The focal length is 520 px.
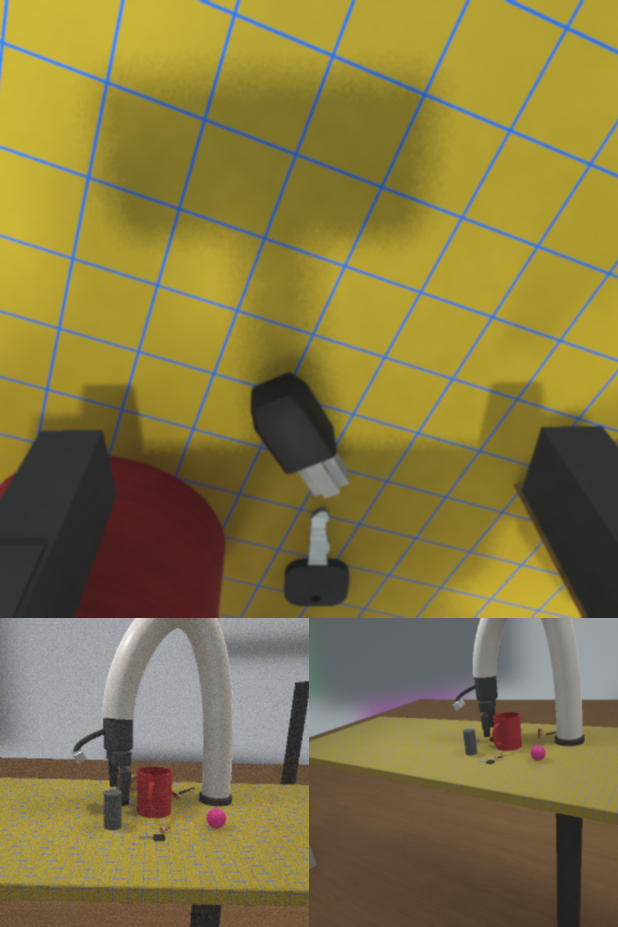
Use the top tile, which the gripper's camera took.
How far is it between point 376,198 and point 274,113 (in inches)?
1.24

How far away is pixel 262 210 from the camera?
127mm

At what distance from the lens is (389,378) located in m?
0.153

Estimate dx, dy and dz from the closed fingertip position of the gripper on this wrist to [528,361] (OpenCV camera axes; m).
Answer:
(0.060, -0.020, 0.029)

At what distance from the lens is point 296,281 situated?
0.137 m

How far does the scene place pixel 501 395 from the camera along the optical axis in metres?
0.158

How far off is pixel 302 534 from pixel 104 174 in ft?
0.448

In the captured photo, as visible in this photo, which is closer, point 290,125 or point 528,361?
point 290,125

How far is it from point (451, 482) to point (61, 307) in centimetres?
13.4

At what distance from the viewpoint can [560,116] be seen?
121 millimetres

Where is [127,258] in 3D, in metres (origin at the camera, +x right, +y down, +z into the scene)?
(-0.046, -0.013, 0.131)

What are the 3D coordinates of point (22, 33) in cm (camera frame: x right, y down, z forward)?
(-6.0, -5.8, 10.6)

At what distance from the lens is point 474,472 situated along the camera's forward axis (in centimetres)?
17.3

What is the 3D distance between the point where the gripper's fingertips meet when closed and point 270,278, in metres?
0.047

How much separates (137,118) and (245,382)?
77 millimetres

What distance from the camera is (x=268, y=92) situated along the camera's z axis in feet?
0.375

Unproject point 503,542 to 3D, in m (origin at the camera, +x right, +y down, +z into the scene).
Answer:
(0.070, 0.084, 0.191)

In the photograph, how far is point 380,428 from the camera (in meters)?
0.162

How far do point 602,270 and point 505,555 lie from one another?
0.114 metres

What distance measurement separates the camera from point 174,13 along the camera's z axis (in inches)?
4.17

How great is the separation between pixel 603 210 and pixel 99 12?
0.408ft
